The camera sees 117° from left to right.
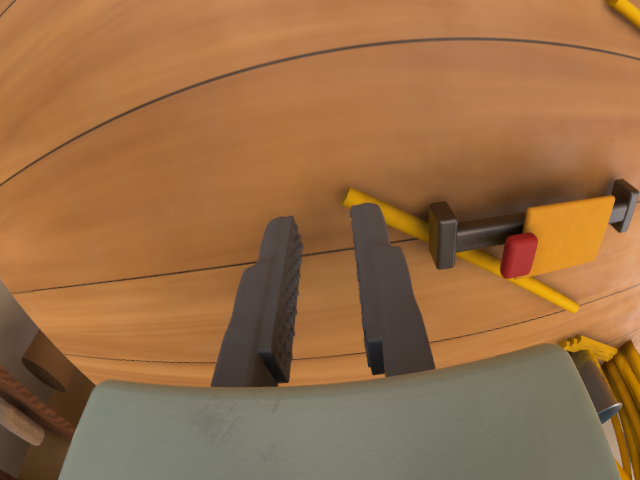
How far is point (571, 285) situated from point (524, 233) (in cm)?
13.1

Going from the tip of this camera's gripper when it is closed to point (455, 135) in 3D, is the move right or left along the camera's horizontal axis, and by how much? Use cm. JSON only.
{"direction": "right", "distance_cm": 6.0}

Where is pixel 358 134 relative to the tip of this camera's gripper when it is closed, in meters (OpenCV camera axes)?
(0.014, -0.031, -0.002)

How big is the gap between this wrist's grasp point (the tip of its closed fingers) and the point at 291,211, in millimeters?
27

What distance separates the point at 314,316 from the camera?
200 millimetres

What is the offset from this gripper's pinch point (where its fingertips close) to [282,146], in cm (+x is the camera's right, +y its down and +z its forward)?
(-1.9, -2.6, 0.2)

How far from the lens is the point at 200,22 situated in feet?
0.33

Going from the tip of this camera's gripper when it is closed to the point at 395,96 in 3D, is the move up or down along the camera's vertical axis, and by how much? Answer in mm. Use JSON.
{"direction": "up", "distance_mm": 46}

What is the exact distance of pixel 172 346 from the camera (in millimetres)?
230

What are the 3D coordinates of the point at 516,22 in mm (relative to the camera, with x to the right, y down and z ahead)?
(87, -96, 95)

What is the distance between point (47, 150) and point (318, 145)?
162mm

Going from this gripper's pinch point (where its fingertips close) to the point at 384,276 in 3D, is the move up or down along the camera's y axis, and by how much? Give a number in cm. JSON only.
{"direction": "down", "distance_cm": 2.5}

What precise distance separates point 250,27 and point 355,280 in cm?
14.3

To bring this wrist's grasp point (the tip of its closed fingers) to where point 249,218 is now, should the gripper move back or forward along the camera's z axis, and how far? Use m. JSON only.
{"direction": "forward", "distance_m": 0.024}

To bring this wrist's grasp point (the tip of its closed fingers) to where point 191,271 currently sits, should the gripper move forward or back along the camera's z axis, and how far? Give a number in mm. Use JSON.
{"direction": "forward", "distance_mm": 46}

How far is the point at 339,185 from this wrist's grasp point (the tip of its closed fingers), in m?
0.02

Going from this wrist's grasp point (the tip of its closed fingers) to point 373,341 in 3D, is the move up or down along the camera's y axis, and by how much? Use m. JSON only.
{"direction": "down", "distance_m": 0.037}

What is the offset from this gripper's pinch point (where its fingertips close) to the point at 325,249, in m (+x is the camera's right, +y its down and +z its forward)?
(0.000, 0.021, 0.035)

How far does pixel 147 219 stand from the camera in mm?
159

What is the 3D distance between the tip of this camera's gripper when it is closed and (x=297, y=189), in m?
0.02
